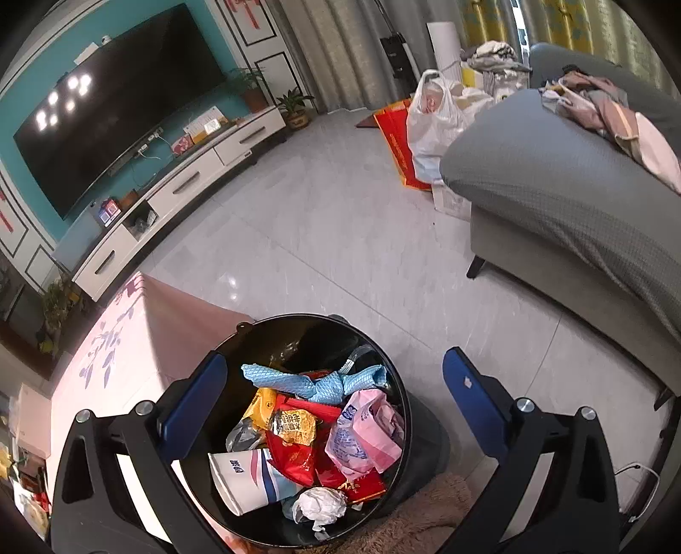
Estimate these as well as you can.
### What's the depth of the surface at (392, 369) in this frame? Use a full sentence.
Measured from the camera, the surface at (392, 369) is 18 centimeters away.

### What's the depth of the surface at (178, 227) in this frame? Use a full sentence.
Measured from the camera, the surface at (178, 227) is 159 centimeters away.

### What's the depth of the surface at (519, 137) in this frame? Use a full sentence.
Measured from the camera, the surface at (519, 137) is 34 centimeters away.

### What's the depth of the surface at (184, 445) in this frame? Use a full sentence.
Measured from the camera, the surface at (184, 445) is 6 centimeters away.

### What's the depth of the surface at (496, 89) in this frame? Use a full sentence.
Measured from the camera, the surface at (496, 89) is 62 centimeters away.

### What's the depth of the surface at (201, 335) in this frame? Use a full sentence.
Measured from the camera, the surface at (201, 335) is 50 centimeters away.

